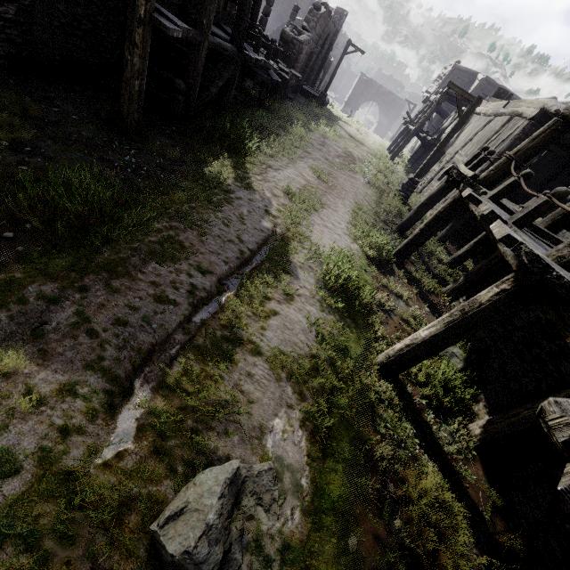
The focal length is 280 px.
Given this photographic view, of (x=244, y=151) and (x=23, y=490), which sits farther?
(x=244, y=151)

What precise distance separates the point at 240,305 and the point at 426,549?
3.78m

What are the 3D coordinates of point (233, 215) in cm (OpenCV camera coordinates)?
(-109, -149, 605)

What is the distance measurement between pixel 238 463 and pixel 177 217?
410 cm

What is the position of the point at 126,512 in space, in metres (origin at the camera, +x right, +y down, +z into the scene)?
(-1.28, 1.83, 2.30)

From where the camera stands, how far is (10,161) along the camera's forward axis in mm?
4441

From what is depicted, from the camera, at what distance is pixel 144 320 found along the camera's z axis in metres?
3.52

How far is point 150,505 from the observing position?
2391 millimetres

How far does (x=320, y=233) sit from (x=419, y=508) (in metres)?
5.57

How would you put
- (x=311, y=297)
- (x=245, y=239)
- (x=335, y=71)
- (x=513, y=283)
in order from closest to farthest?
(x=513, y=283), (x=311, y=297), (x=245, y=239), (x=335, y=71)

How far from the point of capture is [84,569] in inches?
79.0

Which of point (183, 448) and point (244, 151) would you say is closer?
point (183, 448)

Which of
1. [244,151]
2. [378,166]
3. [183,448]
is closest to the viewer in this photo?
[183,448]

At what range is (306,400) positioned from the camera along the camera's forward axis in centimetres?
379

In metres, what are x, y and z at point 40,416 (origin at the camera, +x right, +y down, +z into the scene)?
(-2.10, 1.13, 2.45)

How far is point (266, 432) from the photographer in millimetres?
3225

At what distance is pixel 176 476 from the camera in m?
2.60

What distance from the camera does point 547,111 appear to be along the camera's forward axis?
420 inches

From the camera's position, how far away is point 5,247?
137 inches

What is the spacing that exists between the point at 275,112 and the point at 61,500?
16.6m

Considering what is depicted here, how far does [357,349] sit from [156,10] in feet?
26.0

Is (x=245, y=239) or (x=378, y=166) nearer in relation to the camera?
(x=245, y=239)

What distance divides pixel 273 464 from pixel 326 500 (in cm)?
71
